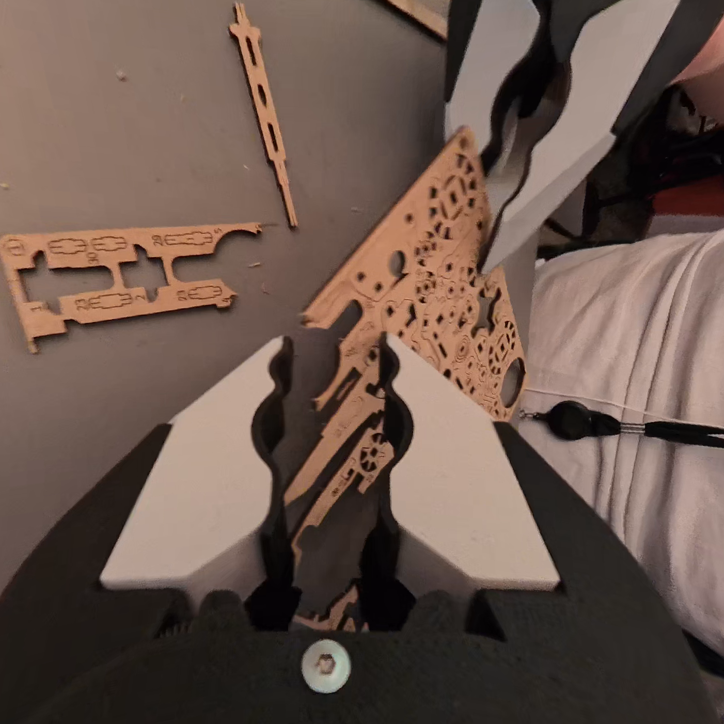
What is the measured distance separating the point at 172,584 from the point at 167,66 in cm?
16.7

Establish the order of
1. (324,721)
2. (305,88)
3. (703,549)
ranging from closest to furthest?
(324,721) → (305,88) → (703,549)

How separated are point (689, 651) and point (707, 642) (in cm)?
39.0

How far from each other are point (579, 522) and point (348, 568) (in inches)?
5.73

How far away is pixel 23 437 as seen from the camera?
0.120 meters

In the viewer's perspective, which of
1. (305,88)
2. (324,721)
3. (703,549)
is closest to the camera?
(324,721)

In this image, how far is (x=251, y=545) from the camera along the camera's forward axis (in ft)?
0.221

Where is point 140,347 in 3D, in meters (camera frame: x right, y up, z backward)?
(-0.078, 0.005, -0.140)

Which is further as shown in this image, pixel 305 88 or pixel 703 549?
pixel 703 549

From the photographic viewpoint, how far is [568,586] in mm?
63

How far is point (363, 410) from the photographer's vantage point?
0.165 m

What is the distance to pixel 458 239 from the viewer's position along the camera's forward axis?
17.3 centimetres

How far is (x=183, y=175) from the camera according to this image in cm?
14.9

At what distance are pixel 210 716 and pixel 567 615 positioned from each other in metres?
0.048

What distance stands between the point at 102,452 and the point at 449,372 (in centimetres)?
13.7

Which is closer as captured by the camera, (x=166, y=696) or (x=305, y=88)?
(x=166, y=696)

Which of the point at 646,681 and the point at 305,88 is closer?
the point at 646,681

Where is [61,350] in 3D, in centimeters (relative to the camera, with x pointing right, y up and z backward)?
(-9.6, 0.3, -12.7)

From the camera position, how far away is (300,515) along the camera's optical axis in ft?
0.583

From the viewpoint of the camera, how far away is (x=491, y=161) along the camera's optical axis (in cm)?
18.2

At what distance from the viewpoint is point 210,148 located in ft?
0.509

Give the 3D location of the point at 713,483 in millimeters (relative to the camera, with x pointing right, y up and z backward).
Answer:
(242, -85, -301)

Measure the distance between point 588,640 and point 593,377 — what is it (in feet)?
1.082
